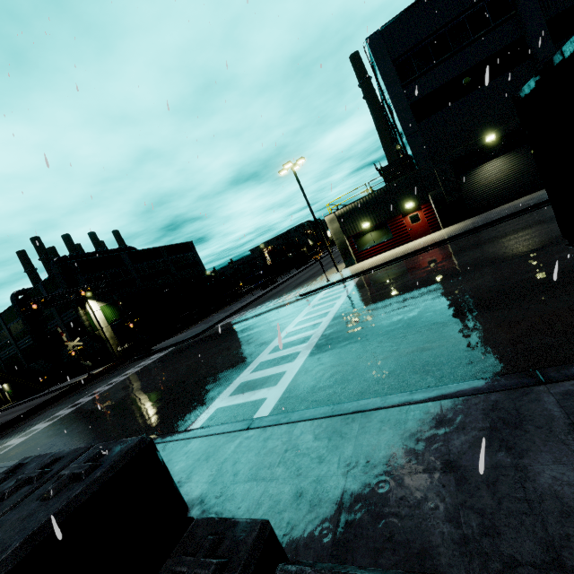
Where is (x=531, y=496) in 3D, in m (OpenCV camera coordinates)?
(2.20, 1.88, 2.58)

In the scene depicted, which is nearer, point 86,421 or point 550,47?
point 86,421

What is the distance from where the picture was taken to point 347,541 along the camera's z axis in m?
2.92

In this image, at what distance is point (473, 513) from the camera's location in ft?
8.72

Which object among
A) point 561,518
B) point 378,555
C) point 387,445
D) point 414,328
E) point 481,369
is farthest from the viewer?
point 414,328

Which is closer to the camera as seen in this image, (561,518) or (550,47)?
(561,518)

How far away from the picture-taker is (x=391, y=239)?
23.8 m

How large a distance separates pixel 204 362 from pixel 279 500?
12.2 metres

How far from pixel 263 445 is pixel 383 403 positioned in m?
2.27

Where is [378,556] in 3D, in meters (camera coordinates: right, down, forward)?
(0.84, 2.50, 2.66)

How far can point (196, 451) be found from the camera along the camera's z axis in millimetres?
6012

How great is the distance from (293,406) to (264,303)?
77.5ft

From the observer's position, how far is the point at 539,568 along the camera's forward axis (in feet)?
6.97

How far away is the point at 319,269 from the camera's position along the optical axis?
40562 millimetres

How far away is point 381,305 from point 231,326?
15933 millimetres

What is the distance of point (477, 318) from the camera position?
22.1ft

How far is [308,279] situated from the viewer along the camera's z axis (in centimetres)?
3422

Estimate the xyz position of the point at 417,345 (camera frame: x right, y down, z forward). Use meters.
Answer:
(3.08, 1.39, 6.77)

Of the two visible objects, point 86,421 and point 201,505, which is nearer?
point 201,505

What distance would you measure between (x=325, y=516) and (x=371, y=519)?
22.1 inches

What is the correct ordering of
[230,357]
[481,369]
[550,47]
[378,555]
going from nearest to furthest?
[378,555] < [481,369] < [230,357] < [550,47]

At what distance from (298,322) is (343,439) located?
33.7 ft

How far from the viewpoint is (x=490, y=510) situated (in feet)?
8.59
